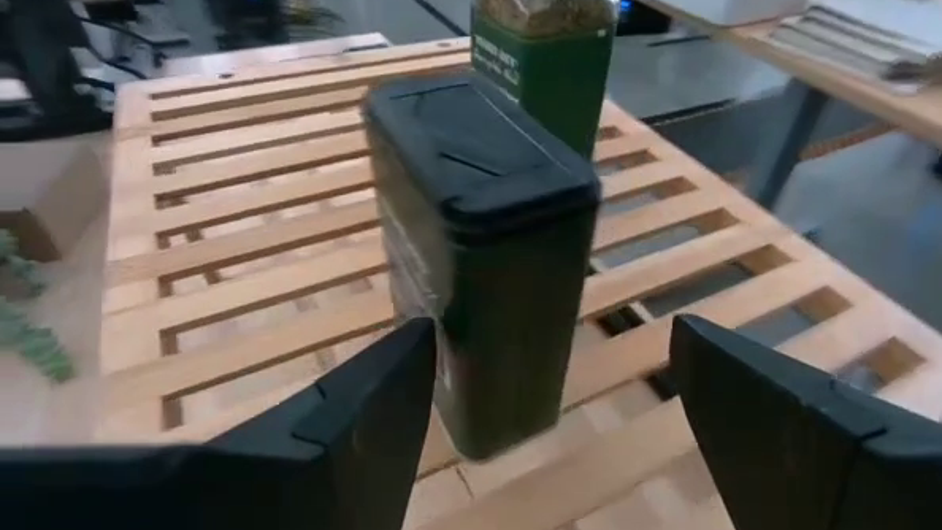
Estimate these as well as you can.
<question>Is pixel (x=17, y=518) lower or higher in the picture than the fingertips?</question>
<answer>lower</answer>
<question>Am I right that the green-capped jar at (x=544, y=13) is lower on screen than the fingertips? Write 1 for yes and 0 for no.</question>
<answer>0</answer>
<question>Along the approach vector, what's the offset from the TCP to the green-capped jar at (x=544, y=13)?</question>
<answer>9.4 centimeters</answer>
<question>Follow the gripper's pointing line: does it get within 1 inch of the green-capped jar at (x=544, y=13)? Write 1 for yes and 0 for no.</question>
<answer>0</answer>
